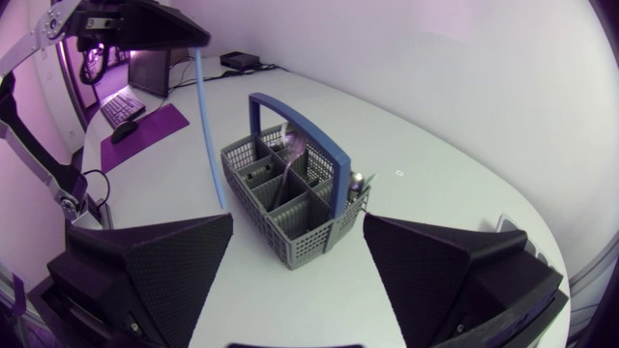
Input: How far from the camera would you say the basket at (290,188) is? Report lengths in inches.
Output: It's roughly 13.9 inches from the lens.
Input: The surface at (324,274): less than 5 inches from camera? (yes/no)
Output: No
Input: i need the depth for the surface at (390,101)
Report lengths in inches.
Output: About 28.0 inches from the camera.
Input: I'd like to know the distance between the surface at (295,105) and the basket at (290,188). Report lengths in inches.
Output: They're about 17.7 inches apart.
